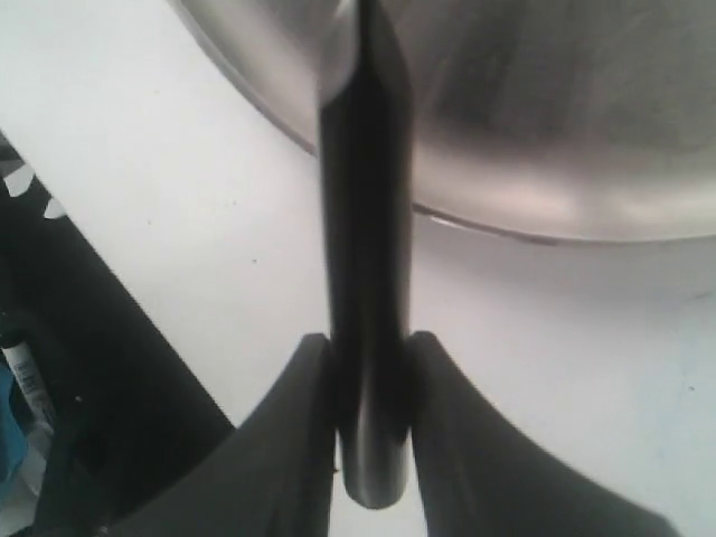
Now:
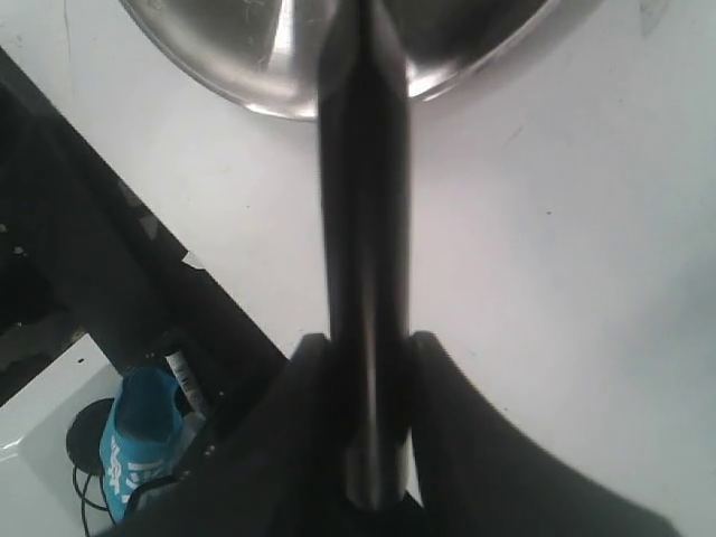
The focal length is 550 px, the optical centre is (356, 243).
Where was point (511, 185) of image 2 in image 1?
[674, 354]
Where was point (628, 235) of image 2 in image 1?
out of view
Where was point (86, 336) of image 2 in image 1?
out of view
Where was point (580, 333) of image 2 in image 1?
[674, 519]
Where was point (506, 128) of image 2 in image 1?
[702, 291]
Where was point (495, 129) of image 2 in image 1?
[686, 287]
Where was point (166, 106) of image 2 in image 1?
[154, 73]
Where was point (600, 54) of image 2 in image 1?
out of view
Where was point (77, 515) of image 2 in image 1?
out of view
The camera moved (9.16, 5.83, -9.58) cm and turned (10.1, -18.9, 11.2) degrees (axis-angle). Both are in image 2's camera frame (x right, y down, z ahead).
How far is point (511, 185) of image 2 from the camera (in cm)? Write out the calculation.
Match in image 1: (674, 354)
Lens distortion: small
Corrected for the turn = (674, 354) rotated by (-10.1, 18.9, -11.2) degrees = (1053, 403)
Parallax in x = 1053 - 511 = 542 px
Pixels from centre = 1053 - 356 = 697 px
Depth = (focal length * move right - pixels from centre * move ahead) / parallax = (550 * 9.16 - 697 * (-9.58)) / 542 = (5038 - (-6677.26)) / 542 = 11715.26 / 542 = 21.6 cm
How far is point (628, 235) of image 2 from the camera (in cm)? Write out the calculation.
Match in image 1: out of view, so can't triangulate
Depth by eye ~ 20.3 cm
